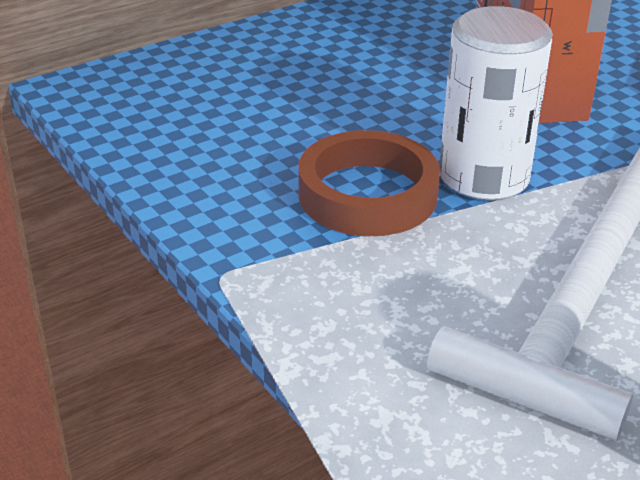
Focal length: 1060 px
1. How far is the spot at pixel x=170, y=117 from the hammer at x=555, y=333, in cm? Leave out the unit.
38.0
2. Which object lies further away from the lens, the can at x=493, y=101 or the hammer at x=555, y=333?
can
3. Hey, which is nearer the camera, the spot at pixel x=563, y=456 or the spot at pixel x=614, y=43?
spot at pixel x=563, y=456
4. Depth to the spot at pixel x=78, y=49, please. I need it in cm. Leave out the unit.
90.5
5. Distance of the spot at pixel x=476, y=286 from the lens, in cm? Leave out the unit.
67.6
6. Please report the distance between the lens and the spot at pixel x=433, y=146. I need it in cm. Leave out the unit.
81.3
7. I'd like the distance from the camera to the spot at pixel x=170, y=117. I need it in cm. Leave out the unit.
84.3
